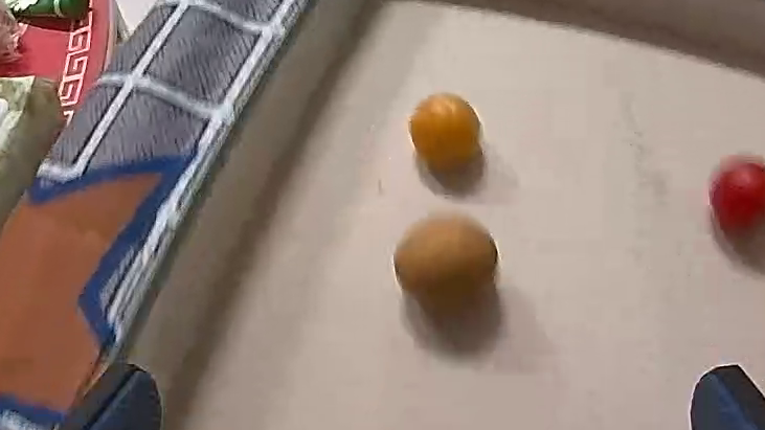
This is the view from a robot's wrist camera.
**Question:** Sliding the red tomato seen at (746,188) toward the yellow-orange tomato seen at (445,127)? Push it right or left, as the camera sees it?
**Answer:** Left

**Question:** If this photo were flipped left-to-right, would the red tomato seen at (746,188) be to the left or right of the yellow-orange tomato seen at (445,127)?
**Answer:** Left

